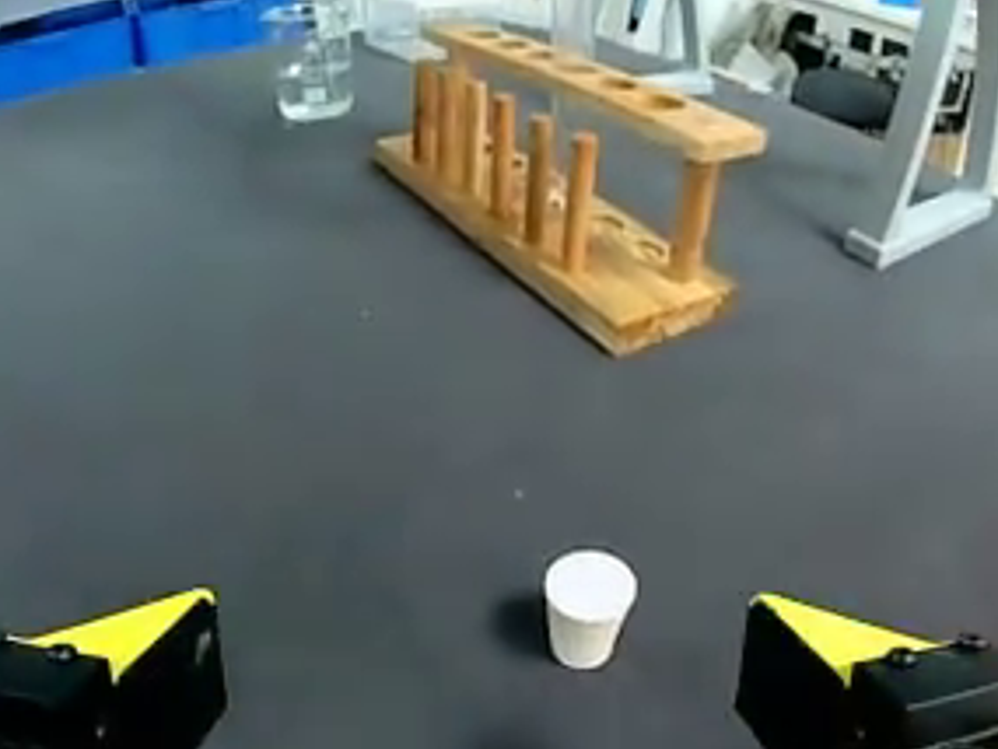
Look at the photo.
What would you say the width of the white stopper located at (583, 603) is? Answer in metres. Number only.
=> 0.020
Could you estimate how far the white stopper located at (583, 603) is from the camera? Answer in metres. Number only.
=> 0.159
